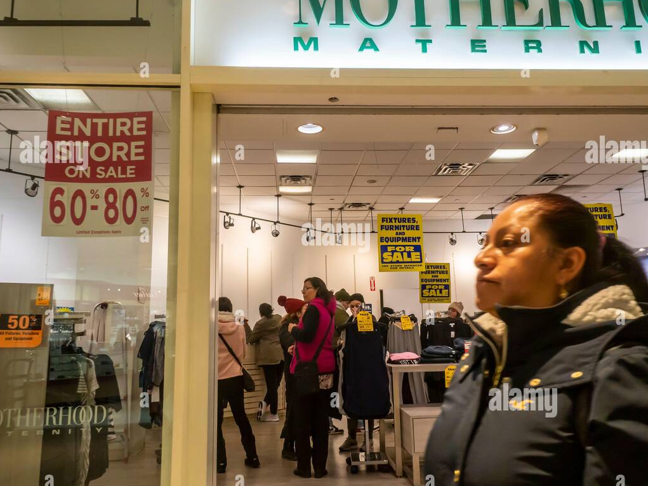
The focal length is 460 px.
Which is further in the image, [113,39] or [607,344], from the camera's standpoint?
[113,39]

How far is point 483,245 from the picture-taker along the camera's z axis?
1683mm

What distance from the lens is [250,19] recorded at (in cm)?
276

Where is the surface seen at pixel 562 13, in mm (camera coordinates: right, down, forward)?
(1430, -1376, 2818)

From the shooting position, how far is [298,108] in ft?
9.47

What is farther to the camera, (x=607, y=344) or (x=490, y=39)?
(x=490, y=39)

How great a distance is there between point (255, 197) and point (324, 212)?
72.7 inches

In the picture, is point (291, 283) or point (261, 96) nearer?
point (261, 96)

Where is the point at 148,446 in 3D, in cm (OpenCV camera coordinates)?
(-89, 103, 233)

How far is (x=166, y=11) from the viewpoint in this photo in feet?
8.95

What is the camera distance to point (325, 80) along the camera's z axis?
2.63 meters

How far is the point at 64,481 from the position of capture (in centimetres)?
257

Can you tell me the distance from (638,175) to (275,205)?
643 cm

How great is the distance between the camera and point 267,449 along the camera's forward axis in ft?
16.0

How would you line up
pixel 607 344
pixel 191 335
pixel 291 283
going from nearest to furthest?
pixel 607 344 → pixel 191 335 → pixel 291 283

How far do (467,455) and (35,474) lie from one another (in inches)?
101

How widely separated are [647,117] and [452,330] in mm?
4627

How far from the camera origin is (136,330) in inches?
97.7

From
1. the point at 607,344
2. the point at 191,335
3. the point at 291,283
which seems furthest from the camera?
the point at 291,283

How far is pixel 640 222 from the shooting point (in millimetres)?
8412

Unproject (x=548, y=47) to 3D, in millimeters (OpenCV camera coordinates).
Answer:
(1332, -1155, 2772)

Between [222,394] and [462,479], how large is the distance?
319 centimetres

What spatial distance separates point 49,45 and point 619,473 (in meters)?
3.28
